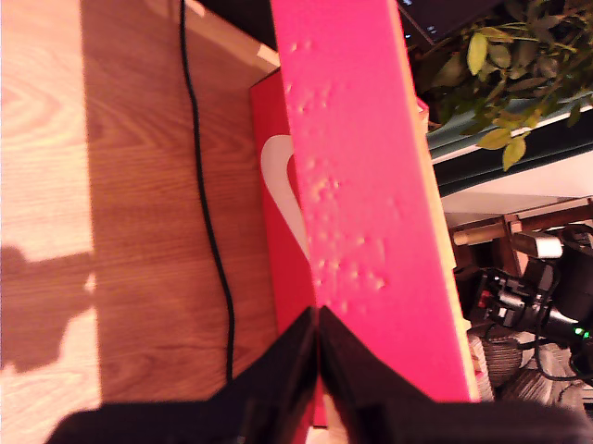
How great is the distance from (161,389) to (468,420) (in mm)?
279

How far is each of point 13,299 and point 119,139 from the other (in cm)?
13.3

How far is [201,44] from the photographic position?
15.61 inches

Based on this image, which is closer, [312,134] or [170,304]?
[312,134]

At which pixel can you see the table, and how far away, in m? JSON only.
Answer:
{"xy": [140, 231], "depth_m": 0.306}

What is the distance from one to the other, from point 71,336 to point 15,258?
0.183 ft

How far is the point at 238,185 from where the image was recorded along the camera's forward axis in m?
0.391

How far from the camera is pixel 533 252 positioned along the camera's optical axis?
1.610 feet

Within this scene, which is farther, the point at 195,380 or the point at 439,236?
the point at 195,380

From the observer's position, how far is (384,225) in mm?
128

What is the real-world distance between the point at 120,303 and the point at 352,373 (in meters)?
0.237

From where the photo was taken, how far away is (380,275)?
12.7 centimetres

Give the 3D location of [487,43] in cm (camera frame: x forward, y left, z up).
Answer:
(64.8, -27.7, 28.8)

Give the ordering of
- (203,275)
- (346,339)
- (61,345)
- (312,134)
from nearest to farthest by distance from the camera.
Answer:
(346,339)
(312,134)
(61,345)
(203,275)

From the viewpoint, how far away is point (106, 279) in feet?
0.915

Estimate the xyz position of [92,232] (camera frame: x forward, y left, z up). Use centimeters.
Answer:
(28.0, 14.3, -0.1)

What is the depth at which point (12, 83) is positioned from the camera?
0.862 feet

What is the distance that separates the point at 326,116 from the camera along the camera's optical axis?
13.7 cm
